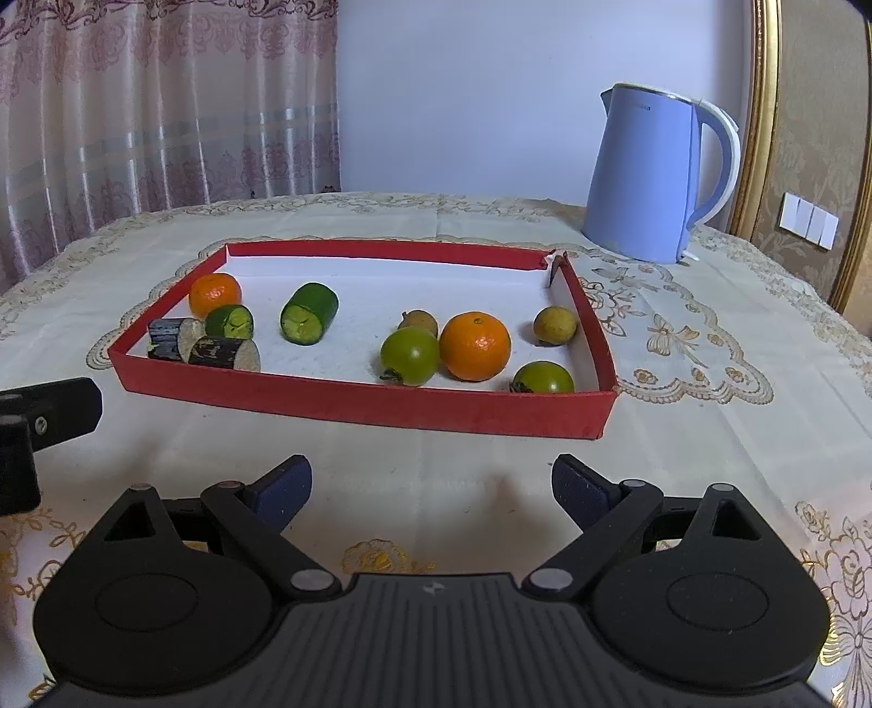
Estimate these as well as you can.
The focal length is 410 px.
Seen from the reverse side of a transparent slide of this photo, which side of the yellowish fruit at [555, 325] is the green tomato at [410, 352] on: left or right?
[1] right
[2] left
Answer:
[1] right
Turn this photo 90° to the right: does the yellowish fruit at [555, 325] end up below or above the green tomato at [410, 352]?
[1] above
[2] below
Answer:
[2] below
